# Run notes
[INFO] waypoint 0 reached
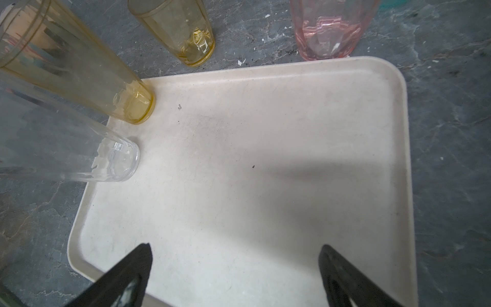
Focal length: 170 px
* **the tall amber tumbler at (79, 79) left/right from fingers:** 16.3 cm left
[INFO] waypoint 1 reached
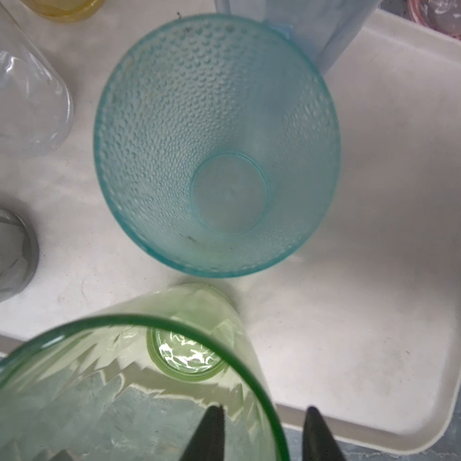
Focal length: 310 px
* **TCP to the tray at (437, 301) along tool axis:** 12.2 cm
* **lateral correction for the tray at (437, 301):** Right
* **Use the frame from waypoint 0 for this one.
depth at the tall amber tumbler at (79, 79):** 18.4 cm
